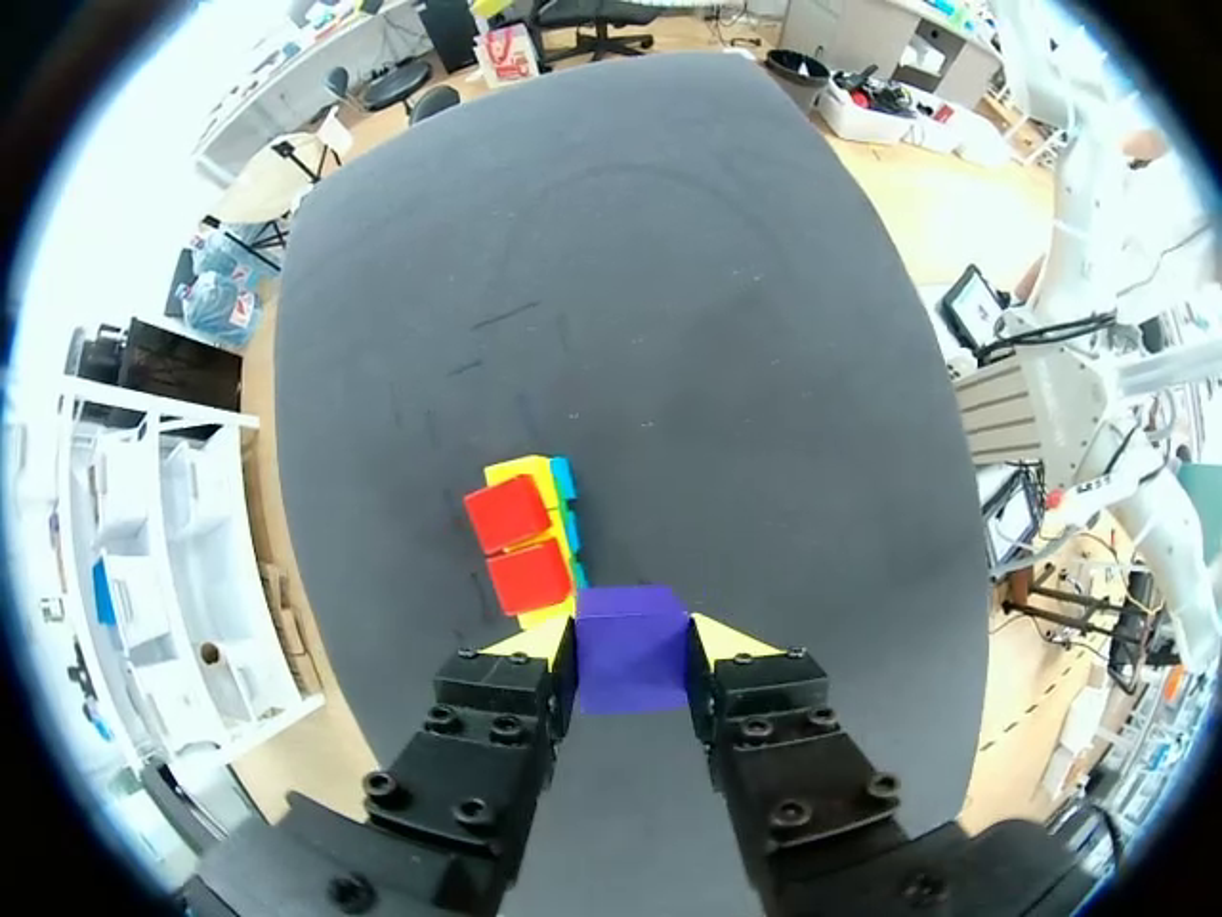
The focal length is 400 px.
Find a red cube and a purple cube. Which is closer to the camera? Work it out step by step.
Red cube: at (506, 511), depth ≈ 17.9 cm
Purple cube: at (631, 625), depth ≈ 10.1 cm
Compare the depths: 10.1 < 17.9
Closer to the camera: purple cube
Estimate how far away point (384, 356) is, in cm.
31.2
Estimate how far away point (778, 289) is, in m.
0.299
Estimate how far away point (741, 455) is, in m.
0.293
